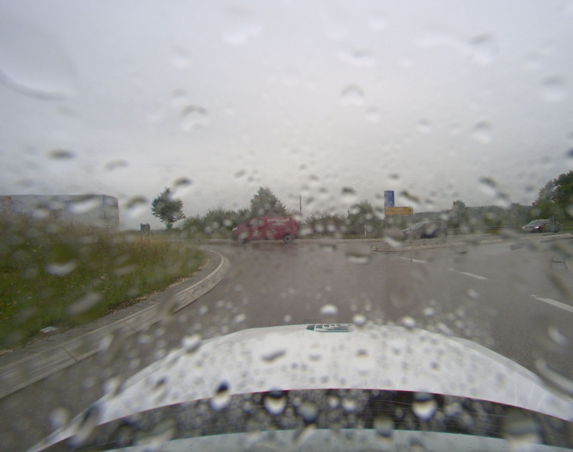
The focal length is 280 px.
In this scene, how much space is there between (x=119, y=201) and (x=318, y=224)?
703 inches

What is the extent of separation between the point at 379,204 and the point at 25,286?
1405 centimetres

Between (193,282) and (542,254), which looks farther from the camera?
(542,254)

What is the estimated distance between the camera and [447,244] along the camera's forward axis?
47.3 ft

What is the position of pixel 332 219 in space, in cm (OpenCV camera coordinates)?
(610, -84, 3653)

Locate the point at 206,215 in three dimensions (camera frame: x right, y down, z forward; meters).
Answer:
(-8.91, -1.23, 34.20)

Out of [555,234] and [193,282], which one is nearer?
[193,282]

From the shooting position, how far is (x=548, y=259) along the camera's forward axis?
8.66 metres

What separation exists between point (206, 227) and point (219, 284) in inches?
1132

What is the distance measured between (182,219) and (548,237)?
3489cm

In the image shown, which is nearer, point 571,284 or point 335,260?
point 571,284

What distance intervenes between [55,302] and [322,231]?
27371 millimetres

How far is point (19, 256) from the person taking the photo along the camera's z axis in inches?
273

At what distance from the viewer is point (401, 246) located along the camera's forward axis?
43.5 ft

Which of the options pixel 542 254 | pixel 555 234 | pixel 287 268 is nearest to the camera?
pixel 287 268

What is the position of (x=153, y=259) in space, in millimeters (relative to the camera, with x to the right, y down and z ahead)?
(-3695, 934, 8739)

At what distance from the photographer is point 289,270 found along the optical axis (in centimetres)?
854

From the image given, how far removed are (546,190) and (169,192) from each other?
8440cm

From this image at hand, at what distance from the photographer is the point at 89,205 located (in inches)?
847

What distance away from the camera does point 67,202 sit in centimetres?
2135

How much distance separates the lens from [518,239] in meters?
17.0

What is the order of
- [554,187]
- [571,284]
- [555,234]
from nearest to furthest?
[571,284] < [555,234] < [554,187]

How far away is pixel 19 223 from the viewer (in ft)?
30.3
